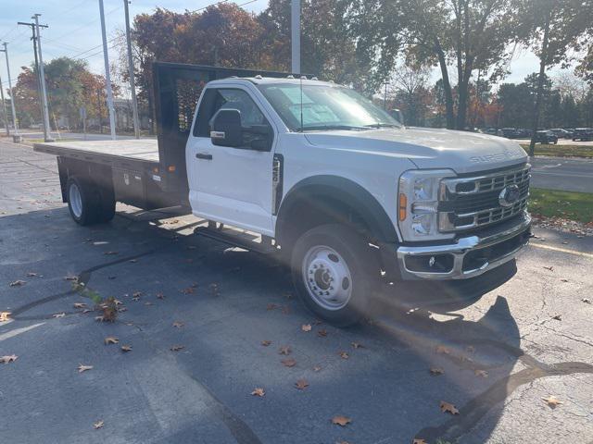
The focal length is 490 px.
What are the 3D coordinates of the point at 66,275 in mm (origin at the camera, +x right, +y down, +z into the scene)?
(-2909, 673, 6164)

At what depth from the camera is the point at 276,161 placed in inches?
192

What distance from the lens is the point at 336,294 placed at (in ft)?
14.8

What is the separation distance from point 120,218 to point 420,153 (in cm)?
717

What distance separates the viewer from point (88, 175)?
27.5ft

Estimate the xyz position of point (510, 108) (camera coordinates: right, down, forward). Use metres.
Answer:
(33.14, -17.61, 75.69)

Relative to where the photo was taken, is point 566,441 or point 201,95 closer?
point 566,441

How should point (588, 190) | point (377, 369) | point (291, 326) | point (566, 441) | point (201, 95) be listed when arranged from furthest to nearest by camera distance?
point (588, 190) > point (201, 95) > point (291, 326) > point (377, 369) > point (566, 441)

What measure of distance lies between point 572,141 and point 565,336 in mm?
58297

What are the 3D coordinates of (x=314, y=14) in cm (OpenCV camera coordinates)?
(132, -1516, 3556)

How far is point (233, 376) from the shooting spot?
3738 millimetres

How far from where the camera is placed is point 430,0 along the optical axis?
84.5 ft

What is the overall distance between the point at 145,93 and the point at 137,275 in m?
46.3

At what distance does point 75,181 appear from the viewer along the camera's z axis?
28.1 feet

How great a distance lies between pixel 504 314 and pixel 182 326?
314 centimetres

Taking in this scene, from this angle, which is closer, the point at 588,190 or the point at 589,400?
the point at 589,400

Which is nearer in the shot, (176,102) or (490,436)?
(490,436)

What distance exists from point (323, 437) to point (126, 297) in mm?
3179

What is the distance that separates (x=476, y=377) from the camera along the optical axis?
3.72 m

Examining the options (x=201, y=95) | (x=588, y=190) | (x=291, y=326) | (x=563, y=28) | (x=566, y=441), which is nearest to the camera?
(x=566, y=441)

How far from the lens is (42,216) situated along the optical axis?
9.77m

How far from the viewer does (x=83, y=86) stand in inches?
3019

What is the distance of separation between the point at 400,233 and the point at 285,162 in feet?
4.75
